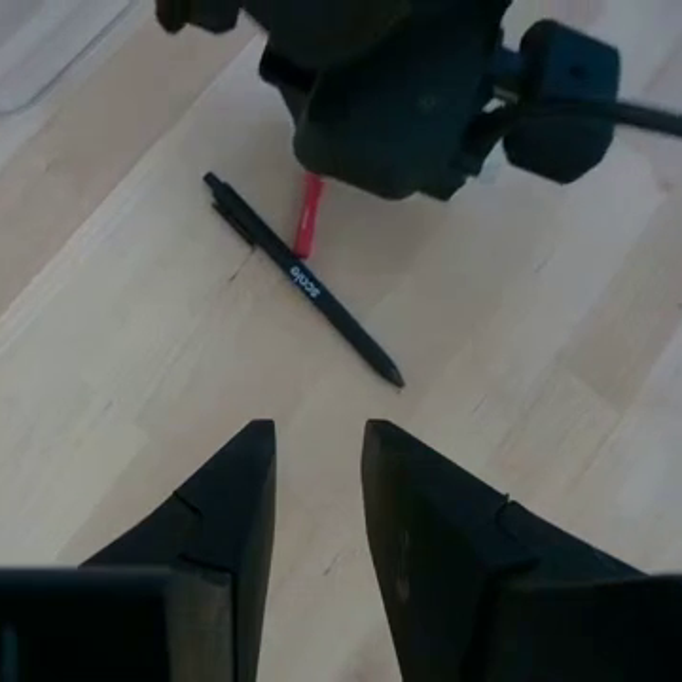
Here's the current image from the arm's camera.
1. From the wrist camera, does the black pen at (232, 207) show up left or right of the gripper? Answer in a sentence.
To grasp the black pen at (232, 207), the jaws have to slide left.
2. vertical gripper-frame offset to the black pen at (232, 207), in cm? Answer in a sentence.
The up/down move of the end effector in its own frame that lines it up with the black pen at (232, 207) is 1.6 centimeters up.
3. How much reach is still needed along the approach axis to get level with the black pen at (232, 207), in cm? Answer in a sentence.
The gripper's remaining advance to be level with the black pen at (232, 207) is 22.1 centimeters.
